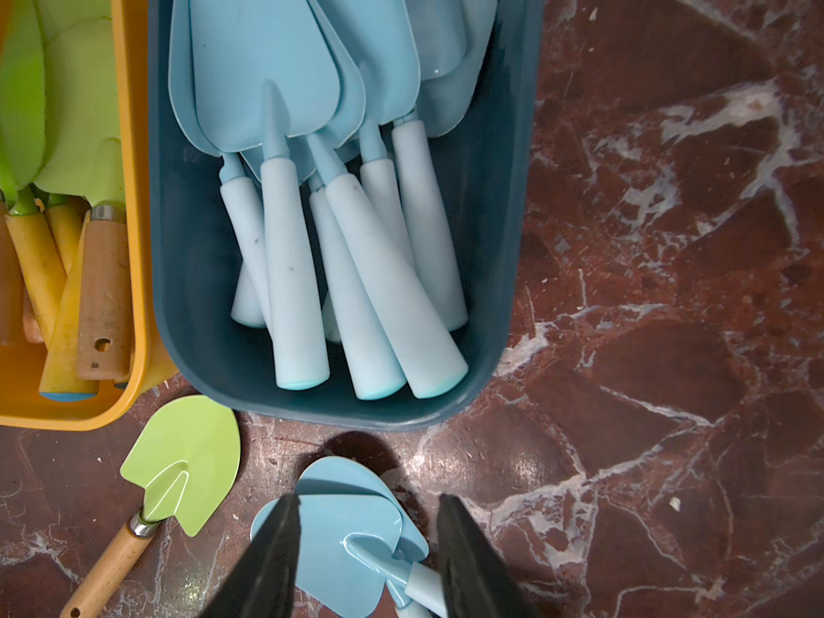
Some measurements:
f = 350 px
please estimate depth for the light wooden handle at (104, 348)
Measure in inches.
7.2 inches
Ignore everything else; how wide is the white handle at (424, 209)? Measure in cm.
2.1 centimetres
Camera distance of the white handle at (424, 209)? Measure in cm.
17.6 centimetres
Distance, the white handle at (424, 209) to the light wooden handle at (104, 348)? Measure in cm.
18.0 centimetres
